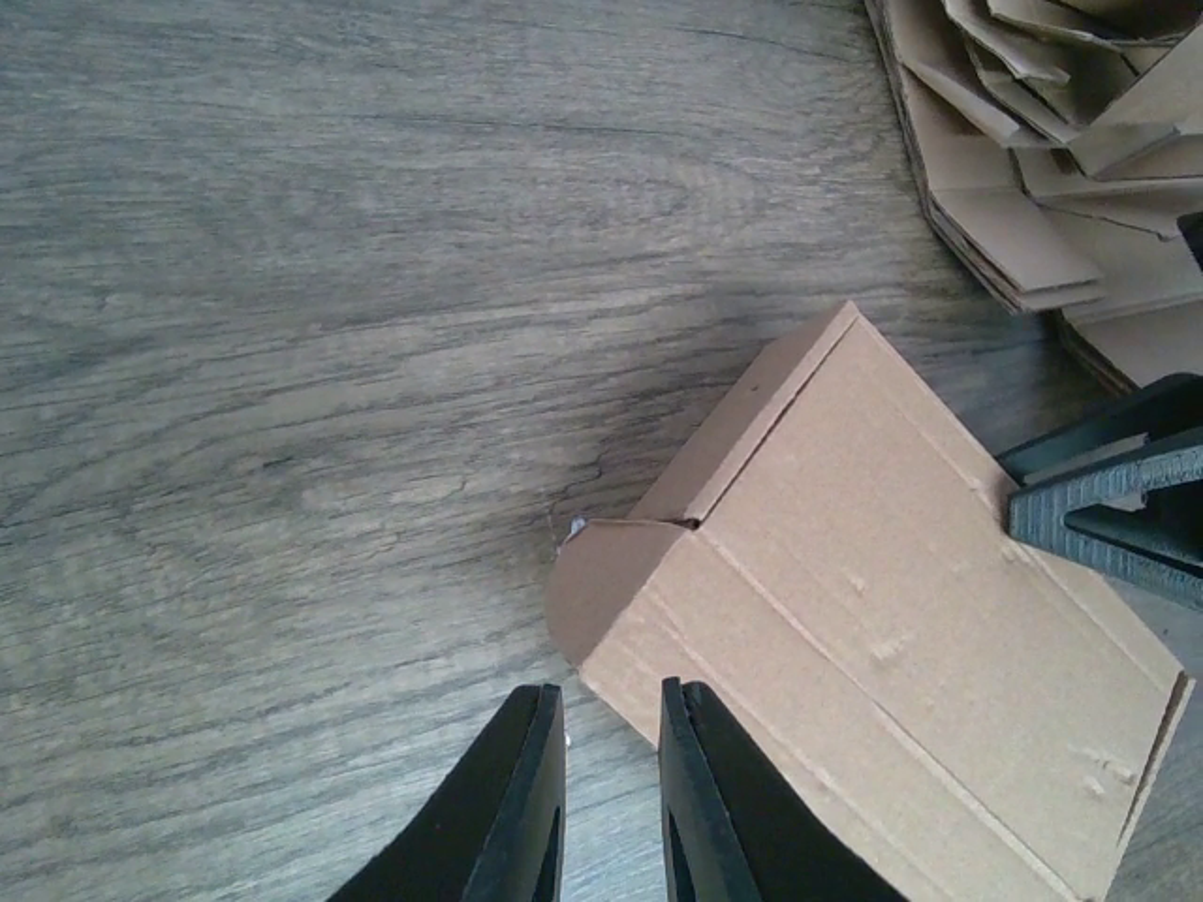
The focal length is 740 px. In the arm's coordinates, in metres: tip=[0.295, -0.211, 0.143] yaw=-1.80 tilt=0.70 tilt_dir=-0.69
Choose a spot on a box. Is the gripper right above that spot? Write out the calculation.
Box: pixel (950, 686)
Spot straight below the gripper: (455, 652)
Offset right in the picture: about 0.136 m
Offset up in the picture: about -0.012 m
Picture right, in the arm's axes = (cos(yaw), sin(yaw)) = (cos(-1.80), sin(-1.80)) = (-0.227, -0.974)
Picture up, in the arm's axes = (-sin(yaw), cos(yaw)) = (0.974, -0.227)
Move = offset right * picture right + offset up * picture up = 0.136 * (-0.227, -0.974) + (-0.012) * (0.974, -0.227) = (-0.043, -0.130) m
New position = tip + move = (0.295, -0.211) + (-0.043, -0.130) = (0.252, -0.341) m
Distance to move = sqrt((-0.043)^2 + (-0.130)^2) = 0.137 m
Lined up (within 0.02 m)? 0.137 >= 0.02, so no
